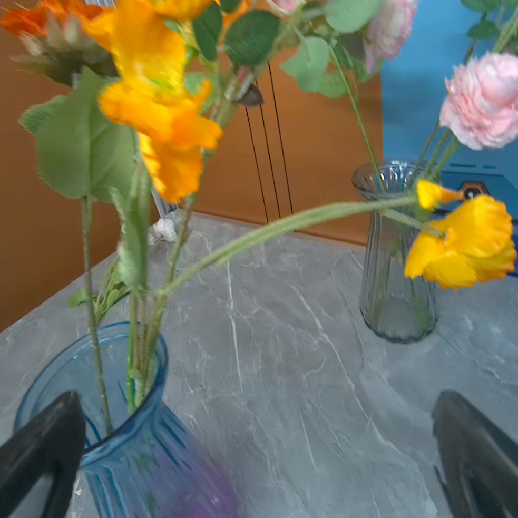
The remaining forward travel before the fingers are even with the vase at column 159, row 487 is 8.0cm.
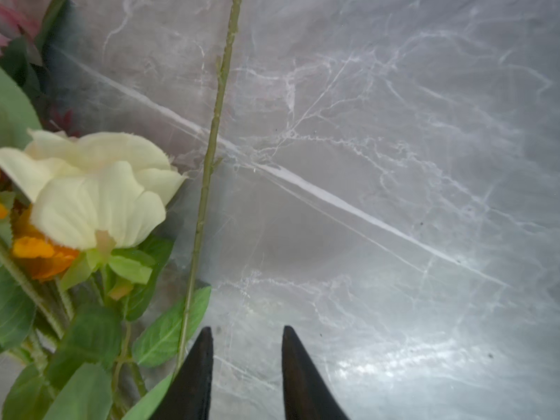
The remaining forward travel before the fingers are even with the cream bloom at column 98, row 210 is 3.0cm.
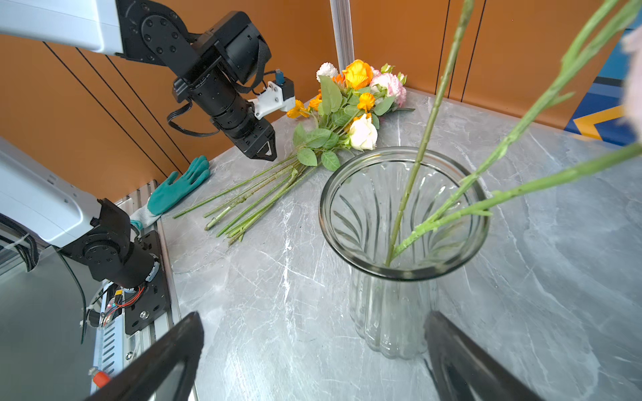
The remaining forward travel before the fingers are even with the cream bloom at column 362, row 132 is 41.6cm.
